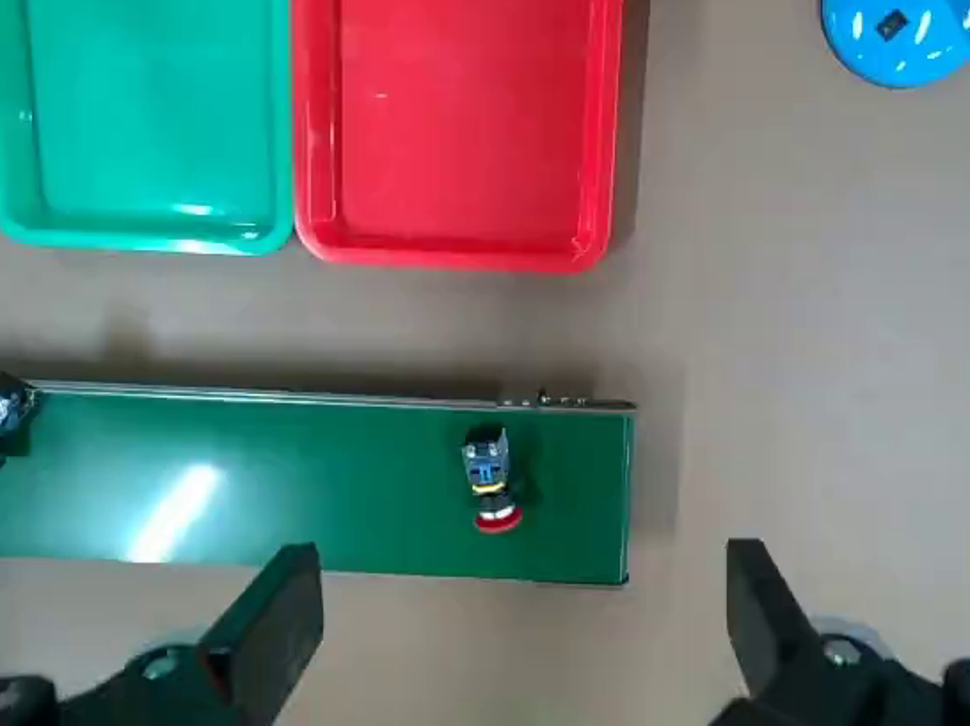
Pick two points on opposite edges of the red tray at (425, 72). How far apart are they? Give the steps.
Real size ~ 26.0 cm
Endpoints: (295, 72), (617, 72)
Size in pixels = 617 - 295 = 322 px
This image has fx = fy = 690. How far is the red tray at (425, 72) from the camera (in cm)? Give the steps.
Depth = focal length * real size / size in pixels = 690 * 26.0 / 322 = 55.7 cm
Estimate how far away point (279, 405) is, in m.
0.56
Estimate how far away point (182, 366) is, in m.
0.63
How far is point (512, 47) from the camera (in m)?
0.57
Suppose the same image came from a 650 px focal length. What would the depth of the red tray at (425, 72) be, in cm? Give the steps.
Depth = focal length * real size / size in pixels = 650 * 26.0 / 322 = 52.5 cm
